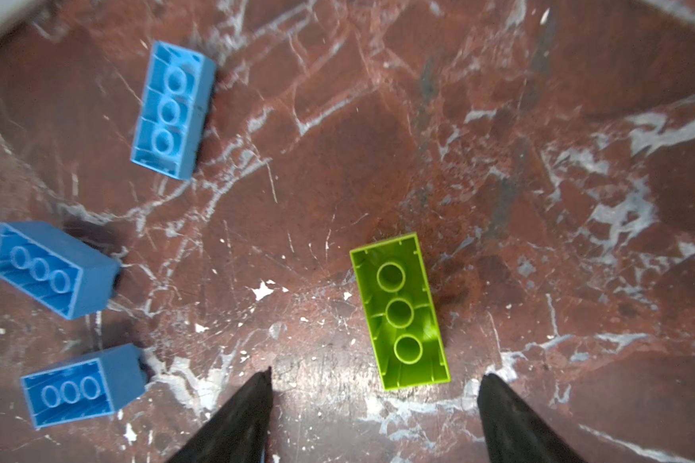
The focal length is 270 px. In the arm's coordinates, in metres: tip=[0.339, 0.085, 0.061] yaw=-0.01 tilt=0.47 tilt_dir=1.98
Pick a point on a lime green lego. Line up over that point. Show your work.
Lime green lego: pixel (387, 263)
Spot straight below the gripper: (383, 340)
Gap right in the picture ≈ 0.004 m
Gap up in the picture ≈ 0.035 m
Picture right, in the arm's axes = (cos(yaw), sin(yaw)) = (cos(-0.01), sin(-0.01)) = (1.000, -0.010)
Picture up, in the arm's axes = (-sin(yaw), cos(yaw)) = (0.010, 1.000)
Move = gap right × picture right + gap up × picture up = 0.004 × (1.000, -0.010) + 0.035 × (0.010, 1.000) = (0.004, 0.035) m
Goal = tip + move = (0.339, 0.085) + (0.004, 0.035) = (0.343, 0.120) m
Distance to move = √(0.004² + 0.035²) = 0.035 m
Lined up before moving (within 0.02 m)? 0.035 ≥ 0.02, so no
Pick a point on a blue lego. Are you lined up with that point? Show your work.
Blue lego: pixel (62, 272)
Spot straight below the gripper: (383, 340)
Gap right in the picture ≈ -0.188 m
Gap up in the picture ≈ 0.026 m
Picture right, in the arm's axes = (cos(yaw), sin(yaw)) = (cos(-0.01), sin(-0.01)) = (1.000, -0.010)
Picture up, in the arm's axes = (-sin(yaw), cos(yaw)) = (0.010, 1.000)
Move = gap right × picture right + gap up × picture up = -0.188 × (1.000, -0.010) + 0.026 × (0.010, 1.000) = (-0.188, 0.028) m
Goal = tip + move = (0.339, 0.085) + (-0.188, 0.028) = (0.151, 0.113) m
Distance to move = √((-0.188)² + 0.028²) = 0.190 m
Lined up (within 0.02 m)? 0.190 ≥ 0.02, so no
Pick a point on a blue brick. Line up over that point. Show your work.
Blue brick: pixel (181, 72)
Spot straight below the gripper: (383, 340)
Gap right in the picture ≈ -0.111 m
Gap up in the picture ≈ 0.130 m
Picture right, in the arm's axes = (cos(yaw), sin(yaw)) = (cos(-0.01), sin(-0.01)) = (1.000, -0.010)
Picture up, in the arm's axes = (-sin(yaw), cos(yaw)) = (0.010, 1.000)
Move = gap right × picture right + gap up × picture up = -0.111 × (1.000, -0.010) + 0.130 × (0.010, 1.000) = (-0.110, 0.131) m
Goal = tip + move = (0.339, 0.085) + (-0.110, 0.131) = (0.229, 0.216) m
Distance to move = √((-0.110)² + 0.131²) = 0.171 m
Lined up before moving (within 0.02 m)? 0.171 ≥ 0.02, so no
